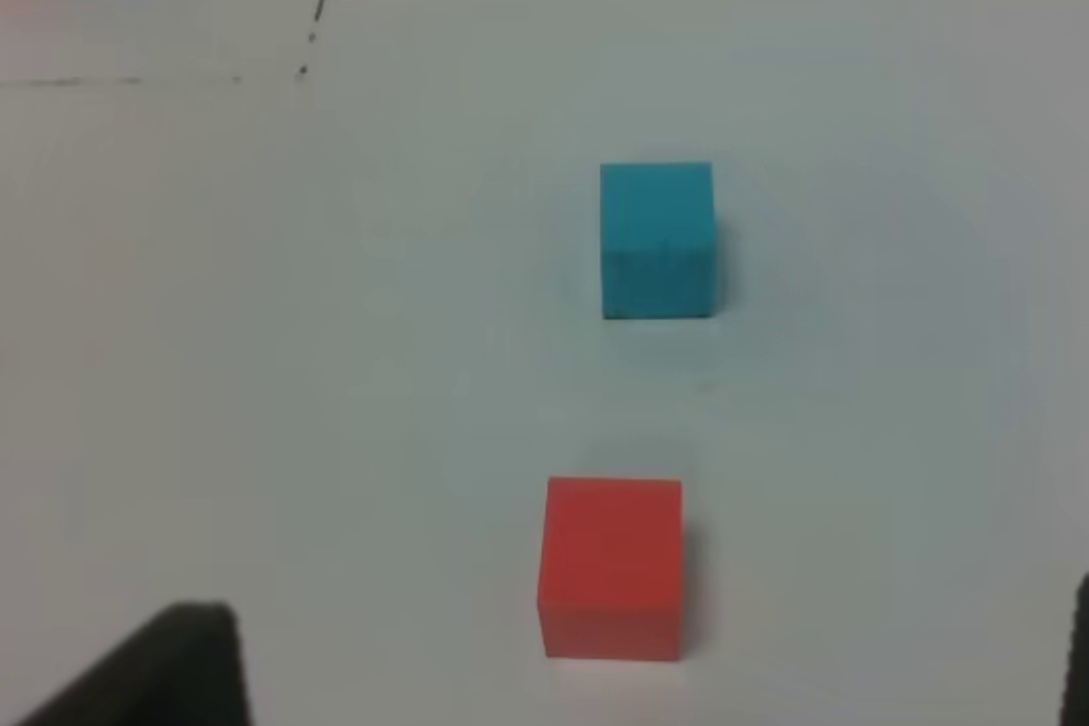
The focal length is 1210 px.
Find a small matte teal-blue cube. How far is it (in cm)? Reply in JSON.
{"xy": [655, 205], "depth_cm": 40.3}
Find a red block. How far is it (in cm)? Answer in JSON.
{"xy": [611, 579], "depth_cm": 32.3}
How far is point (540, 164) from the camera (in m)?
0.47
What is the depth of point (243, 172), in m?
0.47
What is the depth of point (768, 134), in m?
0.47
